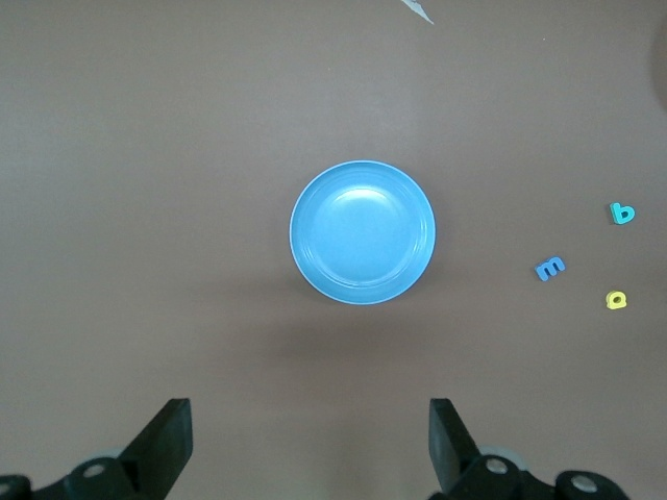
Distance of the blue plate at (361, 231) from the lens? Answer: Depth: 56.4 centimetres.
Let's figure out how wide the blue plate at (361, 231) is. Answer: My estimate is 19.7 centimetres.
